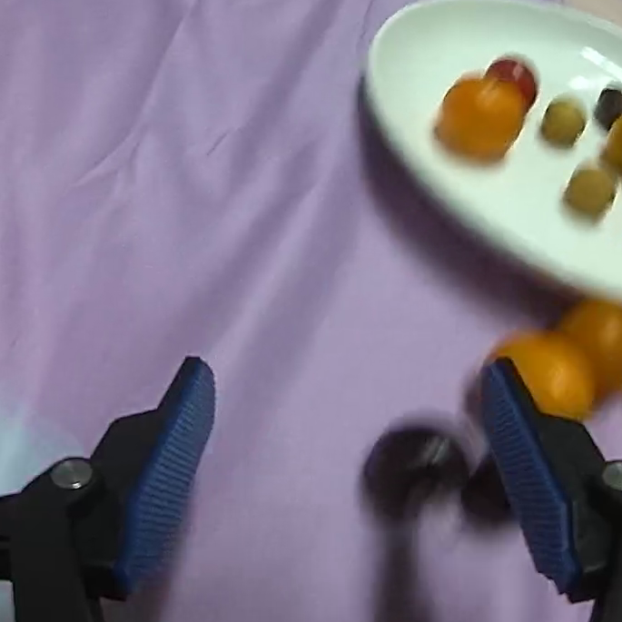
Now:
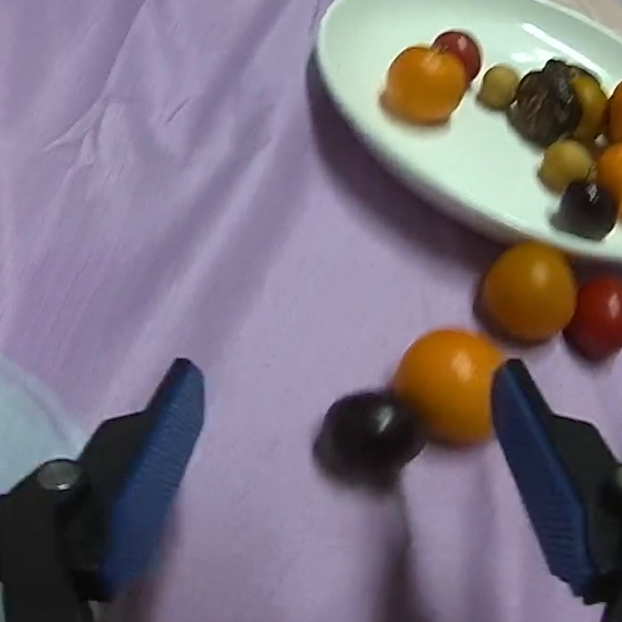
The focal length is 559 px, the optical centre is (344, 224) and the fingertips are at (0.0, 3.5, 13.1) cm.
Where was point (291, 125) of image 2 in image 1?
[339, 163]
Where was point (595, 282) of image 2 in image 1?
out of view
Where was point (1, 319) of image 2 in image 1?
[31, 375]
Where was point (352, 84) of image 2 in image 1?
[404, 117]
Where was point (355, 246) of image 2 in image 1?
[408, 300]
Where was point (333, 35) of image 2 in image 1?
[383, 62]
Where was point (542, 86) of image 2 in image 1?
[599, 118]
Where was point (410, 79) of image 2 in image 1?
[466, 113]
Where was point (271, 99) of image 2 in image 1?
[318, 133]
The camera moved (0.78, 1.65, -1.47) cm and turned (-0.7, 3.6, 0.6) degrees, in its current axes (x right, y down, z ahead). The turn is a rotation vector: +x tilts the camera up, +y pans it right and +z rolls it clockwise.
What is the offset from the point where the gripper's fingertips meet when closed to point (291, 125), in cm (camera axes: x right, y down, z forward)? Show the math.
In image 1: (339, 163)
Lens distortion: small
With the camera's turn undone = (339, 163) rotated by (0.7, -3.6, -0.6) degrees = (303, 156)
Disparity in y = 156 - 125 = 31 px
Pixels from centre = 156 - 224 = -68 px
Depth = (focal length * move down - pixels from centre * move ahead) / disparity = (559 * 1.65 - (-68) * (-1.47)) / 31 = (922.35 - 99.96) / 31 = 822.39 / 31 = 26.5 cm
Right of the camera = (x - centre x) * depth / focal length = (291 - 344) * 26.5 / 559 = -2.5 cm
Down from the camera = (y - centre y) * depth / focal length = (125 - 224) * 26.5 / 559 = -4.7 cm
Offset = (right, down, depth) - fingertips = (-2.5, -4.7, 26.5) - (0.0, 3.5, 13.1) = (-2.5, -8.2, 13.4) cm
Is that point where the fingertips would close? no
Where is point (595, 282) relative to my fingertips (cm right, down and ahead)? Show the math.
In image 1: out of view, so can't triangulate
Depth ≈ 21.3 cm
Right of the camera ≈ 10.3 cm
Down from the camera ≈ 2.4 cm
Offset = (right, down, depth) - fingertips = (10.3, 2.4, 21.3) - (0.0, 3.5, 13.1) = (10.3, -1.1, 8.2) cm
Is that point where the fingertips would close? no
